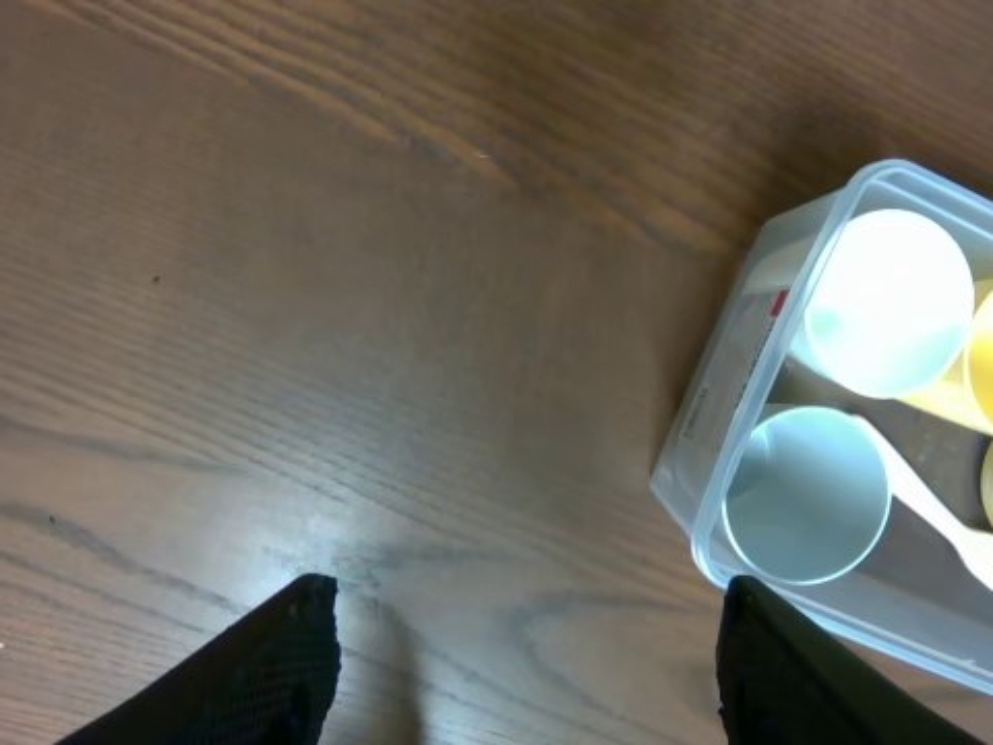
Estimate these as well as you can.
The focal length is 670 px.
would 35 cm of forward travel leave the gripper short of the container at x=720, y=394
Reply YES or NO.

NO

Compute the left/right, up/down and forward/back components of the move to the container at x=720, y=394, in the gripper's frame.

Right 9.2 cm / down 6.9 cm / forward 19.7 cm

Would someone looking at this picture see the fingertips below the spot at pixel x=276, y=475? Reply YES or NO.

YES

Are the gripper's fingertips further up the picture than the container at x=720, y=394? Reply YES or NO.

NO

